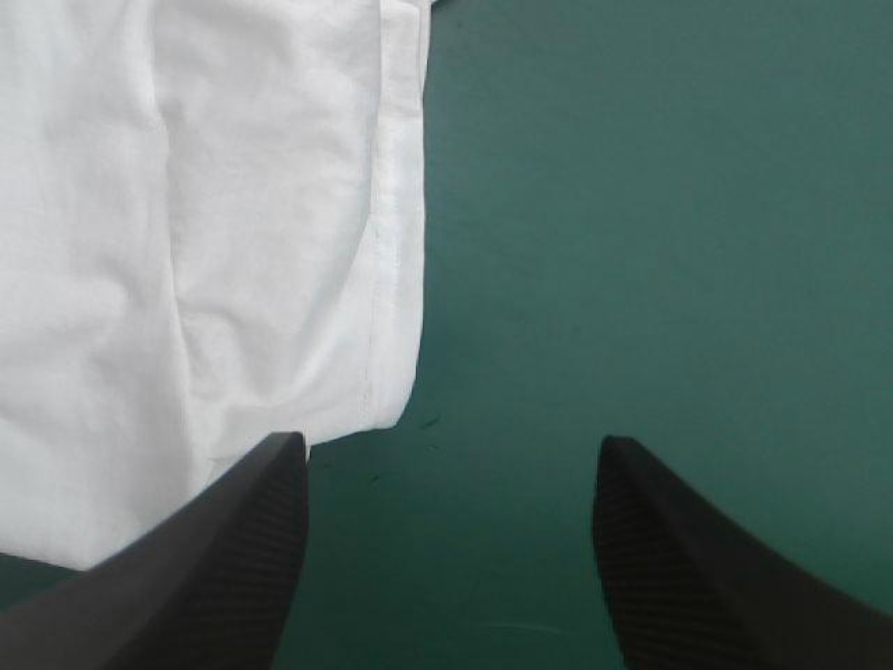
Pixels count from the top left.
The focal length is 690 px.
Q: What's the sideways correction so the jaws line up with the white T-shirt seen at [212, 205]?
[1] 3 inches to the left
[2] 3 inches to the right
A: [1] 3 inches to the left
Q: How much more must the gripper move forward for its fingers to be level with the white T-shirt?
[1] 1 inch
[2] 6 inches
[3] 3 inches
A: [2] 6 inches
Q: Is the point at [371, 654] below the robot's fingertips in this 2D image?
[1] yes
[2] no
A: [1] yes
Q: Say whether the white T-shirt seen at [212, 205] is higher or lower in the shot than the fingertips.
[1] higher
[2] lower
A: [1] higher
